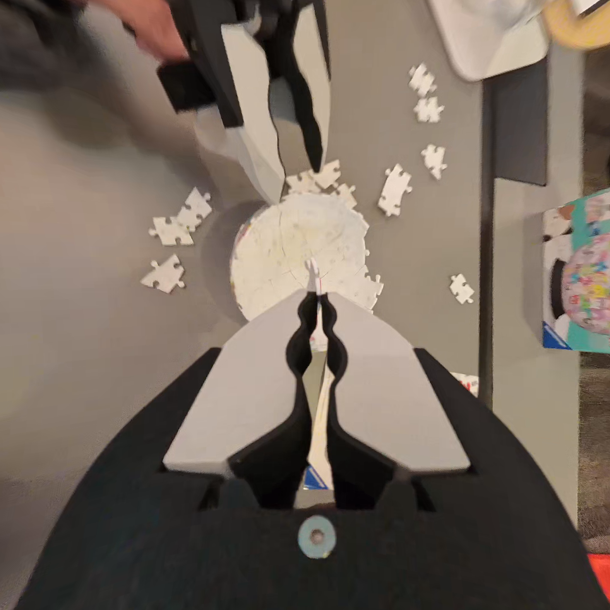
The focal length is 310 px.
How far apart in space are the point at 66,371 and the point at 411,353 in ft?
1.019

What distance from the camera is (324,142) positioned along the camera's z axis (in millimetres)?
230

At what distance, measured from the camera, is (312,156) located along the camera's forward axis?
239 mm

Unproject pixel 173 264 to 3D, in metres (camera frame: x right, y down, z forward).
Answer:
(-0.124, -0.039, 0.308)

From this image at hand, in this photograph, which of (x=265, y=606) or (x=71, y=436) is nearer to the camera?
(x=265, y=606)

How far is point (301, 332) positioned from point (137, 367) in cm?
25.4

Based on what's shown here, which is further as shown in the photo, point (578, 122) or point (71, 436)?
point (578, 122)

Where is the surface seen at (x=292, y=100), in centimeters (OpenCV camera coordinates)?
(-0.7, -14.6, 23.2)

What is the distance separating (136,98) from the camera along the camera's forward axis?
31.1cm

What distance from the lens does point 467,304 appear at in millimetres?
388

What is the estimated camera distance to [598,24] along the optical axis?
27.6 centimetres

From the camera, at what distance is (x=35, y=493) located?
0.272m

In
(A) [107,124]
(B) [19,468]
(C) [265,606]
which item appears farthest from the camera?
(A) [107,124]

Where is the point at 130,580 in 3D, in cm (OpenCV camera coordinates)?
(-2.5, 3.9, 4.4)

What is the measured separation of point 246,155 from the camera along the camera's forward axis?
19.3cm

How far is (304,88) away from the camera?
20.8 centimetres

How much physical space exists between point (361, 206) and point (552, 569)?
35.3 cm

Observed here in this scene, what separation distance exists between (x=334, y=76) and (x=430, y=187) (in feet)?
0.543

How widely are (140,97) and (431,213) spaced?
0.329 m

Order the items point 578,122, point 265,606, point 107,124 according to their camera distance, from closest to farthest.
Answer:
point 265,606, point 107,124, point 578,122

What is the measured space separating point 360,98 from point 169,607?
437 mm

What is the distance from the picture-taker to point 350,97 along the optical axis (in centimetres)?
36.5

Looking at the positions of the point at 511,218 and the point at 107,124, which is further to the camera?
the point at 511,218
